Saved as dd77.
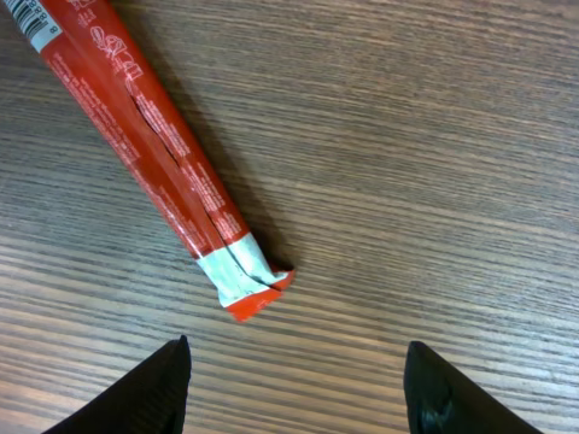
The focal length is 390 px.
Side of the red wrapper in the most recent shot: left.
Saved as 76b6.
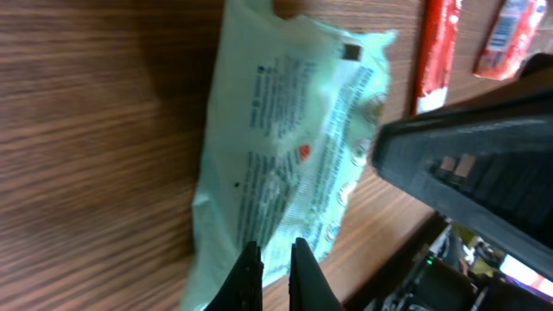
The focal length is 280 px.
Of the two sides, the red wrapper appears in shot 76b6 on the right.
